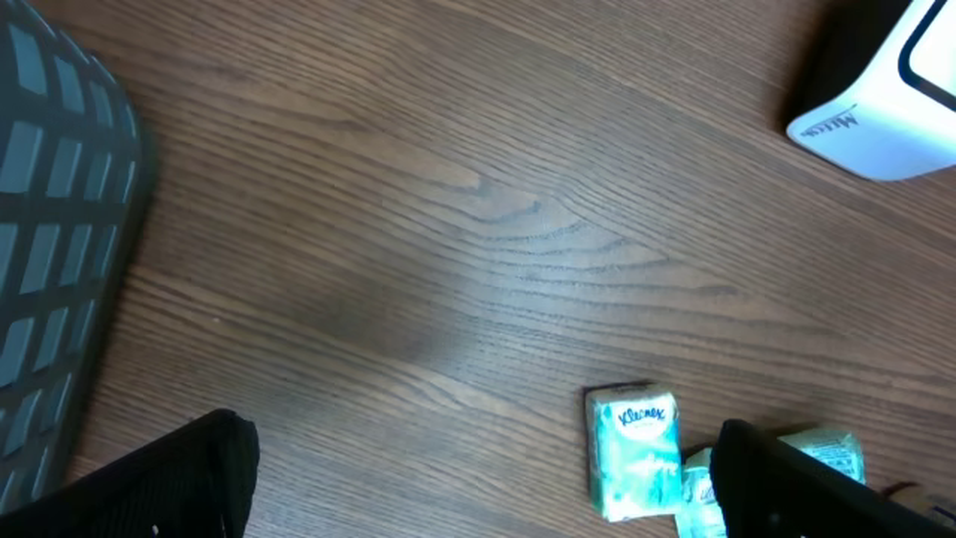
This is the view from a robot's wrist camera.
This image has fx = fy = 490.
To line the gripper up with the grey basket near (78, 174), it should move 156 mm to the left and 24 mm up.
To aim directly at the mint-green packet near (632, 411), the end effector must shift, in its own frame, down.
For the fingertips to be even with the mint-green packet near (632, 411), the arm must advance 150 mm.
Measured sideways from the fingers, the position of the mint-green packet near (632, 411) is 91 mm to the right.
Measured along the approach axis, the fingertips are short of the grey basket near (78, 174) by 113 mm.
